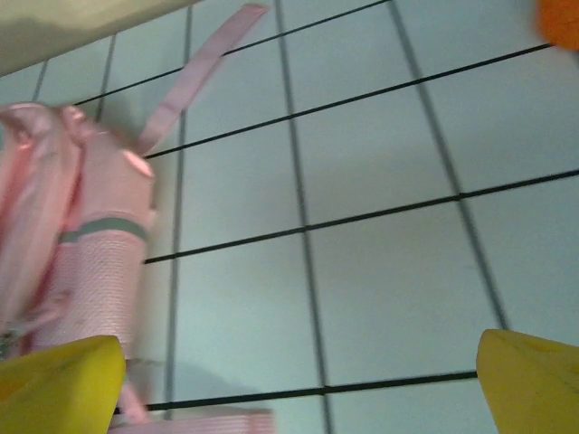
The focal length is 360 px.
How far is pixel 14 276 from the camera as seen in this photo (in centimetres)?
23.1

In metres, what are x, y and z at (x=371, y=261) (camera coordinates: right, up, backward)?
(0.051, -0.025, -0.221)

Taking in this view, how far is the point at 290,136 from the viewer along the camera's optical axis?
0.280 metres

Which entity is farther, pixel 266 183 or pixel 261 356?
pixel 266 183

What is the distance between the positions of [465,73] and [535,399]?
24.7cm

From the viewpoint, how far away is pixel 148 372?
0.234 meters

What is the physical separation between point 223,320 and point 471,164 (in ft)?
0.623

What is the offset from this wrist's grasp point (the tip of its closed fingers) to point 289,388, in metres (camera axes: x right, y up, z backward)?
(-0.002, -0.062, -0.112)

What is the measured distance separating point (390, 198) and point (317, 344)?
0.104 metres

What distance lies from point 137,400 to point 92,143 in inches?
7.47

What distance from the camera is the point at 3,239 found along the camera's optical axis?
24.5 cm

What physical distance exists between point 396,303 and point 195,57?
29.2 cm

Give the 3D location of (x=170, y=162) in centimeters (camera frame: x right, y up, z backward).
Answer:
(-10.2, 5.0, -30.6)

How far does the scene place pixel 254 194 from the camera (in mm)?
267

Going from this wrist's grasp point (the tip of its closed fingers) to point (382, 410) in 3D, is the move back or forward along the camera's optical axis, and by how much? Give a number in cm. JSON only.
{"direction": "forward", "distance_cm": 9.4}

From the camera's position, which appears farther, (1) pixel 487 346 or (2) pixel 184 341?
(2) pixel 184 341

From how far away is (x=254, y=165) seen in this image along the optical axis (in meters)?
0.279

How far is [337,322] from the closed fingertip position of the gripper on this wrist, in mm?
125

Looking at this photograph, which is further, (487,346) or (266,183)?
(266,183)

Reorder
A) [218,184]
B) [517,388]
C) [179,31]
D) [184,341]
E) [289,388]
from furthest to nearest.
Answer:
1. [179,31]
2. [218,184]
3. [184,341]
4. [289,388]
5. [517,388]

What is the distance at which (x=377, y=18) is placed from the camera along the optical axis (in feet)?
1.000

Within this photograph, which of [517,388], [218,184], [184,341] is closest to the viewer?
[517,388]

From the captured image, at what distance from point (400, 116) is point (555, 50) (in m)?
0.111

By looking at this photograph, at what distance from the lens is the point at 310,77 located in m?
0.299

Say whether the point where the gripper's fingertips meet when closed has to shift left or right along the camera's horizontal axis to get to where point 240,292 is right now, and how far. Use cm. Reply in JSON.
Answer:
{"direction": "left", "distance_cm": 3.5}

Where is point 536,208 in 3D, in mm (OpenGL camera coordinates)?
(144, 7, -206)

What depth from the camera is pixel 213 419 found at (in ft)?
0.685
